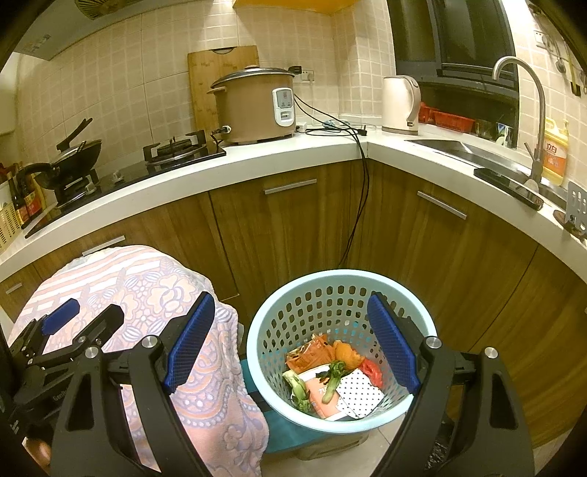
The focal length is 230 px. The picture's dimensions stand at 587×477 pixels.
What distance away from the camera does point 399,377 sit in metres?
0.070

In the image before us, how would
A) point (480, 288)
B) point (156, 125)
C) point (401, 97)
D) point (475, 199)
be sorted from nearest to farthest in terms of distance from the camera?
point (475, 199)
point (480, 288)
point (401, 97)
point (156, 125)

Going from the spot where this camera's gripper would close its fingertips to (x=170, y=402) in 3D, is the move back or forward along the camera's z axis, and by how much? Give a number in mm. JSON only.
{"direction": "back", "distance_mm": 79}

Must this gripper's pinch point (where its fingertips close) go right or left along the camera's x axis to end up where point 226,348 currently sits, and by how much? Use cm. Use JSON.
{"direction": "left", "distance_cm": 8.5}

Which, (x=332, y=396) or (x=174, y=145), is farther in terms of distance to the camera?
(x=174, y=145)

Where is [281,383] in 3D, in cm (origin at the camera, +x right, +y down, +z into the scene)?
(-2.0, 26.4, 35.0)

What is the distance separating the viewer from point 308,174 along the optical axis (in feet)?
1.833

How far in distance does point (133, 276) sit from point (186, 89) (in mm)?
847

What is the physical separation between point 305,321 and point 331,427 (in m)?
0.239

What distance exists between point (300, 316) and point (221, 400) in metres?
0.232

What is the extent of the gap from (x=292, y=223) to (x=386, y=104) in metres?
0.621

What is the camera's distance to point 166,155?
596mm

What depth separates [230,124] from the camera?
0.598 metres

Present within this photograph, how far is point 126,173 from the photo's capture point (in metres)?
0.556

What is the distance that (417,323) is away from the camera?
28.9 cm

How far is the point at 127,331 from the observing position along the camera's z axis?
229 mm

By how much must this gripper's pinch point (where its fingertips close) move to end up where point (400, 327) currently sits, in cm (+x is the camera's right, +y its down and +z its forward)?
(4.5, 0.2, -4.5)

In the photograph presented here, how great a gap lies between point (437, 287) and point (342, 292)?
0.997 ft

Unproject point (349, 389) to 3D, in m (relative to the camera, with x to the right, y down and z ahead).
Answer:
(0.103, 0.274, 0.336)

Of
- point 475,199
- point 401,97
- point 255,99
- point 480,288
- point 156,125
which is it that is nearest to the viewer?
point 475,199

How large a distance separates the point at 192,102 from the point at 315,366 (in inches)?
41.14

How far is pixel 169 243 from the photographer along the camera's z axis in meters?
0.487

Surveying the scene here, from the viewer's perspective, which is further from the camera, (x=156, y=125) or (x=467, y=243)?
(x=156, y=125)

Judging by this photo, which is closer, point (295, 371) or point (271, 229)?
point (295, 371)

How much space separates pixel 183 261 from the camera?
1.723 ft

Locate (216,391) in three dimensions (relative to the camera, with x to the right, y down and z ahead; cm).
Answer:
(-8.1, 16.0, 18.8)

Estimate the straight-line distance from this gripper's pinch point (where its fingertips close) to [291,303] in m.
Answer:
0.252
